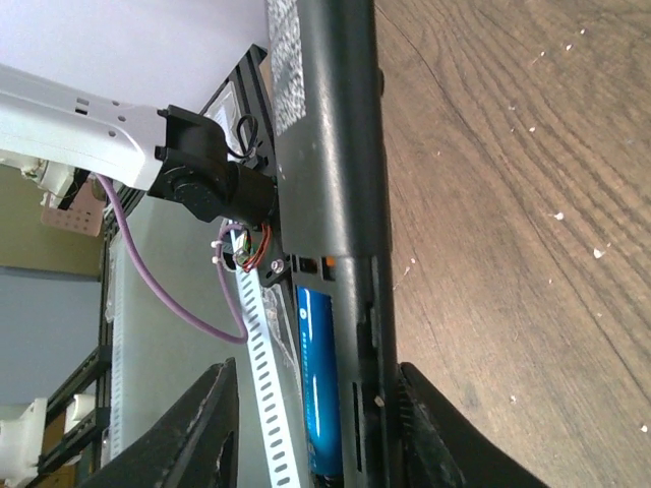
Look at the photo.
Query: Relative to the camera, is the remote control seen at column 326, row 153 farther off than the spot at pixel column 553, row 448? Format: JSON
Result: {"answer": false}
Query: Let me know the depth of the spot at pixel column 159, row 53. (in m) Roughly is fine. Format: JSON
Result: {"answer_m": 0.61}
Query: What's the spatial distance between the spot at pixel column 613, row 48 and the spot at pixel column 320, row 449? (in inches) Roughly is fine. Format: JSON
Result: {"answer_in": 12}
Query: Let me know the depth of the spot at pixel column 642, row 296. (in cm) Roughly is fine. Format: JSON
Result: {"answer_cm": 22}
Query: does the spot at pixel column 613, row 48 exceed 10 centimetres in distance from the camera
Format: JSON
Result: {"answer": true}
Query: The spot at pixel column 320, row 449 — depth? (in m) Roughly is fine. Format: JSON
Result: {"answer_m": 0.08}
